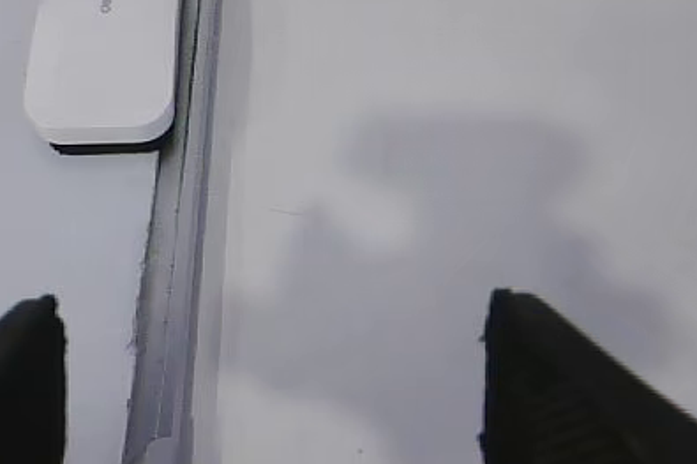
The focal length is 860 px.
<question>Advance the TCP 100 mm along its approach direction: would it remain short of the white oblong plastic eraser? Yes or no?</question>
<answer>Yes.</answer>
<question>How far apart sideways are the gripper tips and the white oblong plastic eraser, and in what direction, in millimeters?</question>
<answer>Left by 65 mm.</answer>
